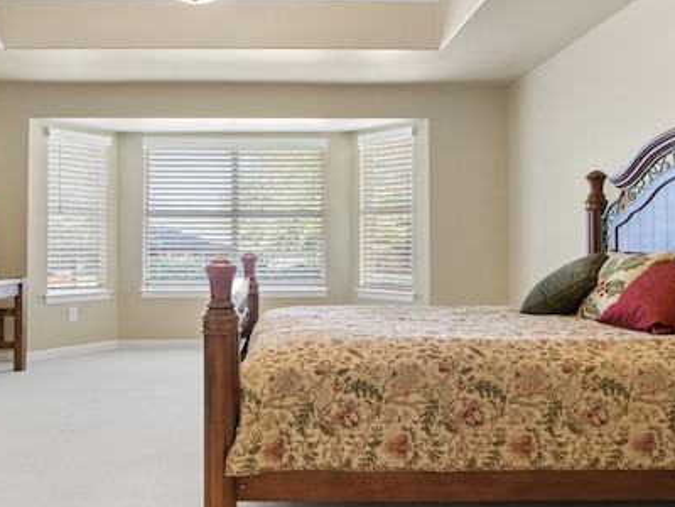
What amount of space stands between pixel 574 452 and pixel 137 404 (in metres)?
2.60

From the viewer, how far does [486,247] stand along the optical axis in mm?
5374

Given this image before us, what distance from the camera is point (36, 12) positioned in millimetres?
3888

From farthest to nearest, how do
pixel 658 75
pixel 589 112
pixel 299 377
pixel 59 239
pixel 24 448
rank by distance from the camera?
pixel 59 239 → pixel 589 112 → pixel 658 75 → pixel 24 448 → pixel 299 377

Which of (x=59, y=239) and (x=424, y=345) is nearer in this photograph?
(x=424, y=345)

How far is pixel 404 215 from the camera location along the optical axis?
221 inches

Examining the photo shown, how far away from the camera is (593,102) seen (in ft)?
13.1

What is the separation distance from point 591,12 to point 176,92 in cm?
324

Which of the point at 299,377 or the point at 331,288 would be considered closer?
the point at 299,377

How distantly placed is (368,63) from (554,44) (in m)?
1.30

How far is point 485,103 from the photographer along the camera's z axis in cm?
533

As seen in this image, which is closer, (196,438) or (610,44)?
(196,438)

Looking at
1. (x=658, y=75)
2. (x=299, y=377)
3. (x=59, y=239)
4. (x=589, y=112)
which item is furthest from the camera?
(x=59, y=239)

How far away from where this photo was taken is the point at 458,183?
5.33 metres

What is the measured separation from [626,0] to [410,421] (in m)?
2.85

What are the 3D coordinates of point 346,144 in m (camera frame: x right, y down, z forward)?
(0.08, -1.09, 5.88)

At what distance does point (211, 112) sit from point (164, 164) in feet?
3.23

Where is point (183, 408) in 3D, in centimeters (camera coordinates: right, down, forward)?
(-96, 95, 362)

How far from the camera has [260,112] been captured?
5.10 m

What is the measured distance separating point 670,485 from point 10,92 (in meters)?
5.26

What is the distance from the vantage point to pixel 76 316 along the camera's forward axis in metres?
5.32

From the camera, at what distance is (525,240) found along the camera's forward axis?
16.5 feet

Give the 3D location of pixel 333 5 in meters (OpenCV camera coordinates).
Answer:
(-0.04, -1.76, 4.12)
